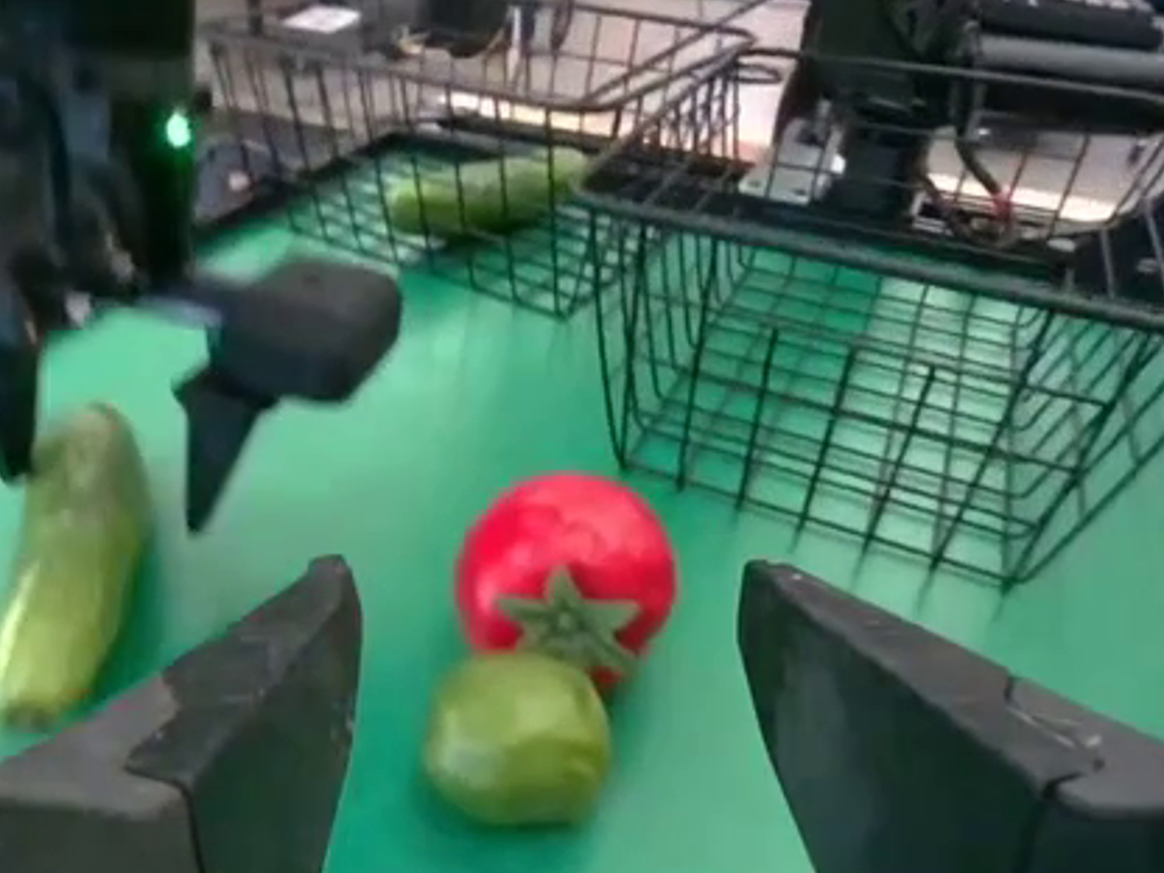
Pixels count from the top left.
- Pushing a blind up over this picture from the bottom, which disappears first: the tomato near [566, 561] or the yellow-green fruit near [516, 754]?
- the yellow-green fruit
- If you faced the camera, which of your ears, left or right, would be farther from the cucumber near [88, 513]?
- left
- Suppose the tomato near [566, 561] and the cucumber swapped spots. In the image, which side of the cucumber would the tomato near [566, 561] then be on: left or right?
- left
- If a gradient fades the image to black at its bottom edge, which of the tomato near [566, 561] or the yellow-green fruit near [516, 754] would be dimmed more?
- the yellow-green fruit
